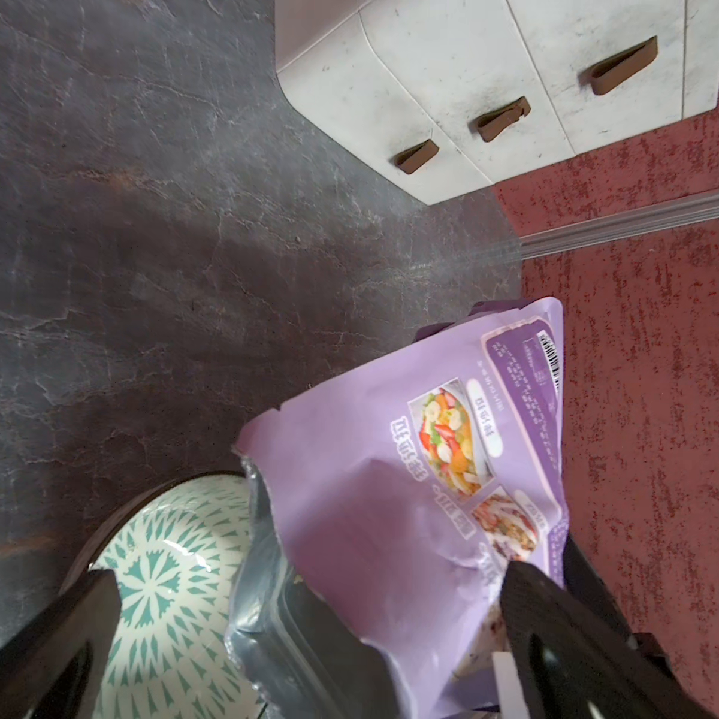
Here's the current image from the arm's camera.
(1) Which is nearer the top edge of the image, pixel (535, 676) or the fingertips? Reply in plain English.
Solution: The fingertips are closer to the top edge than pixel (535, 676).
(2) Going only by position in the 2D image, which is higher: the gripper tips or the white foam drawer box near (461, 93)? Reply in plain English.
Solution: In the 2D image, the white foam drawer box near (461, 93) appears higher than the gripper tips.
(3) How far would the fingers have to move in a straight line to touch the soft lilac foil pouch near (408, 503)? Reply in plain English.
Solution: 51 mm.
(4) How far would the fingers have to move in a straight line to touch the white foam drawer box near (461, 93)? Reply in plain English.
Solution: 333 mm.
